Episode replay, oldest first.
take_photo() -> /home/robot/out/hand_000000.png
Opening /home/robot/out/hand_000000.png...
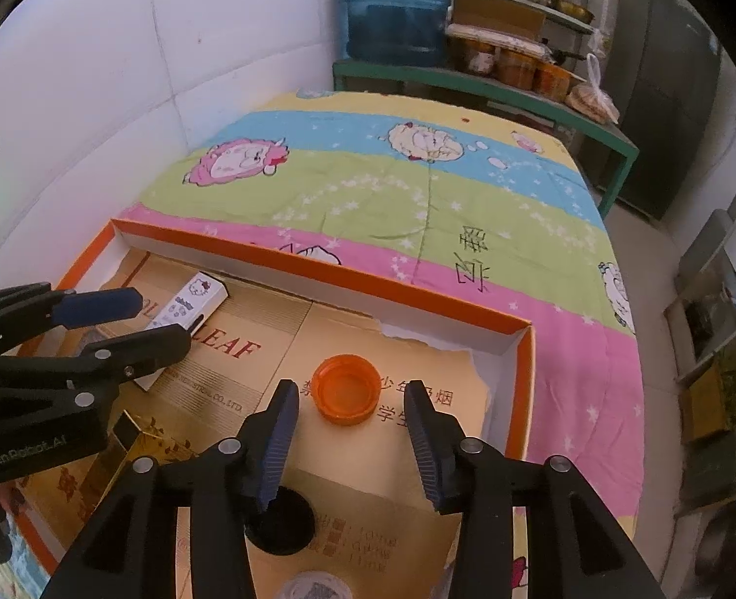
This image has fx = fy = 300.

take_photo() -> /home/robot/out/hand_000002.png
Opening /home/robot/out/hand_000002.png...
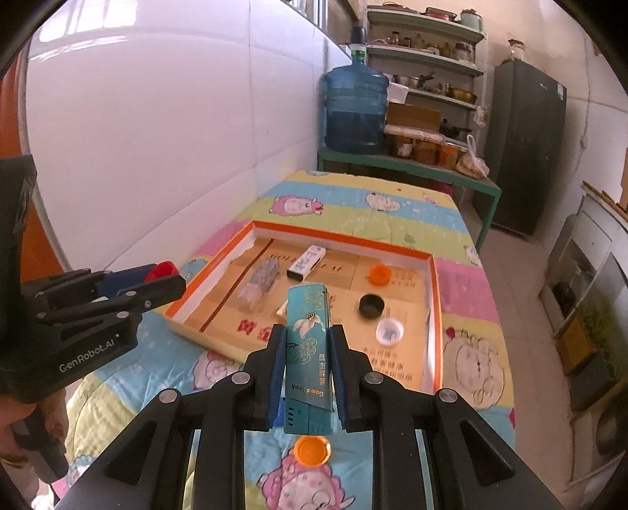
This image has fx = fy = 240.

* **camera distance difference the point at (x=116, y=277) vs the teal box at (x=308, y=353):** 1.0 in
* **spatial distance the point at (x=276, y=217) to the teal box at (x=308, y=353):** 15.9 in
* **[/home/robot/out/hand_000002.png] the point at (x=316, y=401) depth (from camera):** 3.9 in
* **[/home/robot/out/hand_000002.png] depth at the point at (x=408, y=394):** 2.7 in
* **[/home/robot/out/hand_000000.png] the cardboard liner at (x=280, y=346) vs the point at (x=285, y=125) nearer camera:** The cardboard liner at (x=280, y=346)
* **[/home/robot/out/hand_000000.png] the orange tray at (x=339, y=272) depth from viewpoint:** 5.7 in
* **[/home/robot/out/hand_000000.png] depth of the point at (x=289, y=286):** 6.5 in
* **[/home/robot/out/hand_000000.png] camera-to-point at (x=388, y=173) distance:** 10.1 in
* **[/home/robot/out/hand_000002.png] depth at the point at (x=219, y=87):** 12.9 in
